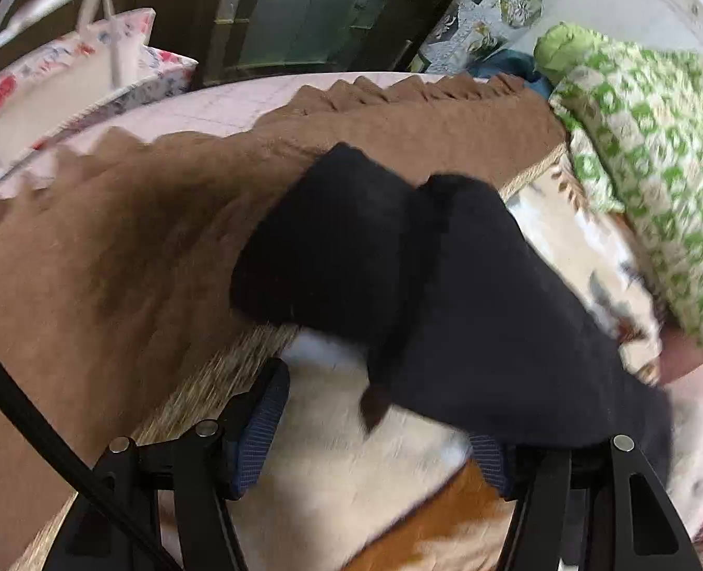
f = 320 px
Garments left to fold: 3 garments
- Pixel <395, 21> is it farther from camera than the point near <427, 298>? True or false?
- true
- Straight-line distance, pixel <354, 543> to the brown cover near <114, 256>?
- around 5.5in
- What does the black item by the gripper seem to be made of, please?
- Soft fabric
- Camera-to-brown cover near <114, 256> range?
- around 3.7in
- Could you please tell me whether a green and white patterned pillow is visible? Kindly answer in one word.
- Yes
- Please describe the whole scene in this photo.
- A gripper with two dark jaws is positioned over a bed-like surface spread with a brown-edged cover that has a cream and brown pattern in the middle. A piece of black fabric is at the gripper, blurred as if moving. A green and white patterned pillow lies to the right, and a floral bag stands at the upper left.
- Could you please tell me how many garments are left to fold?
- There are 3 garments left to fold.
